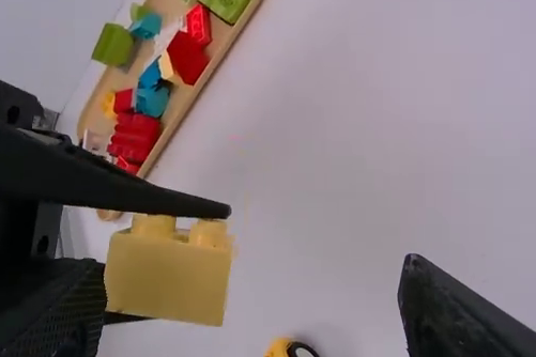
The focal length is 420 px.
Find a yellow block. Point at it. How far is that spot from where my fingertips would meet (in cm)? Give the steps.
Where the fingertips would meet: pixel (250, 280), depth ≈ 9.5 cm
Yellow block: pixel (166, 276), depth ≈ 11.2 cm
Ahead = object depth − fingertip depth = 11.2 − 9.5 = 1.7 cm
Right of the fingertips ≈ -2.2 cm
Down from the fingertips ≈ 0.5 cm
Straight-line distance = √(ahead² + right² + down²) = √(1.7² + (-2.2)² + 0.5²) = 2.8 cm
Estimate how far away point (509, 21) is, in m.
0.27
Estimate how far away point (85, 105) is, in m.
0.77
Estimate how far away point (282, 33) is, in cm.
42.7
